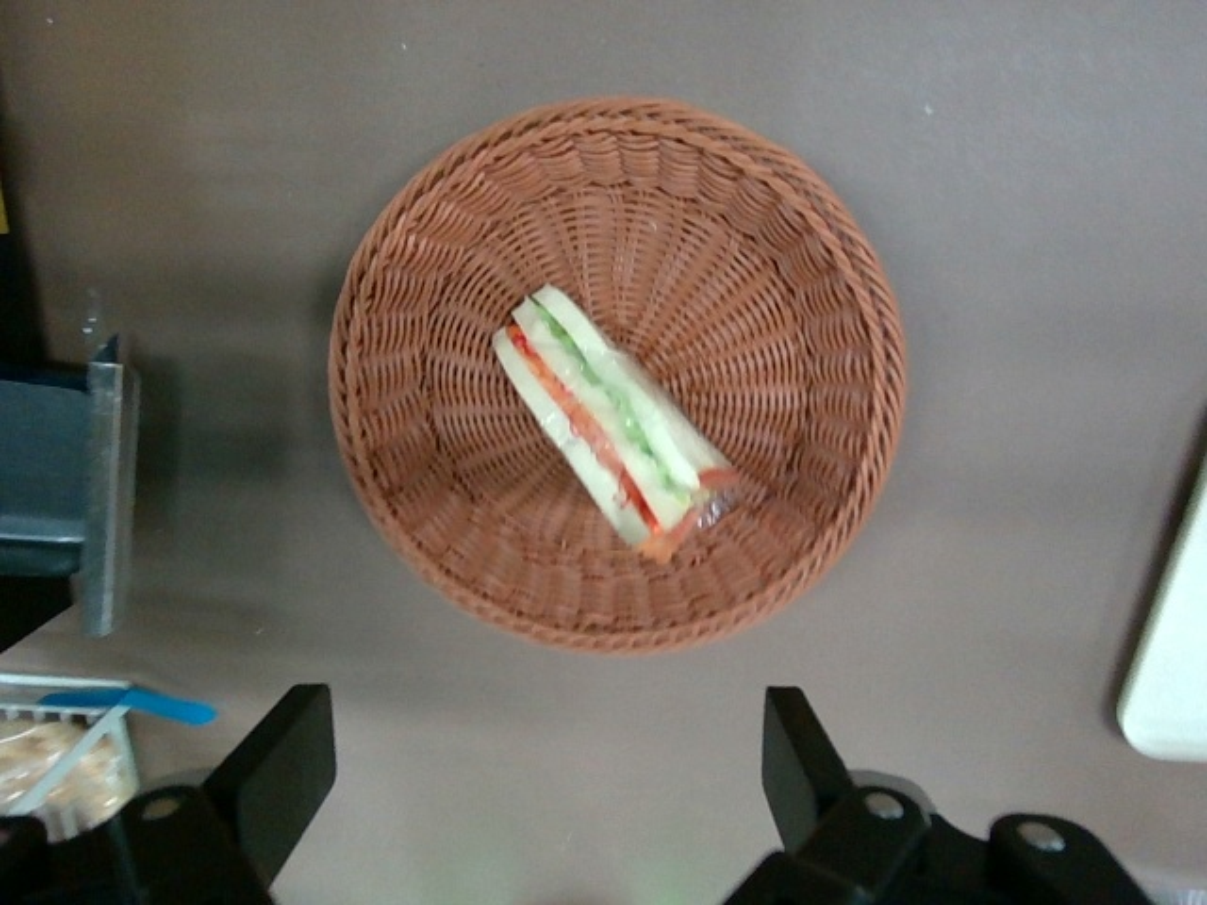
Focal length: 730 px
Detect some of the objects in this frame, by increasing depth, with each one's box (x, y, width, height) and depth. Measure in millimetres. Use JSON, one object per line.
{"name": "wrapped sandwich", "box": [494, 287, 243, 275], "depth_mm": 319}
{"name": "brown wicker basket", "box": [330, 98, 575, 554], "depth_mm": 383}
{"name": "white plastic basket", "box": [0, 673, 140, 168], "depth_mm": 504}
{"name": "blue plastic utensil", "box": [40, 688, 177, 38], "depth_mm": 523}

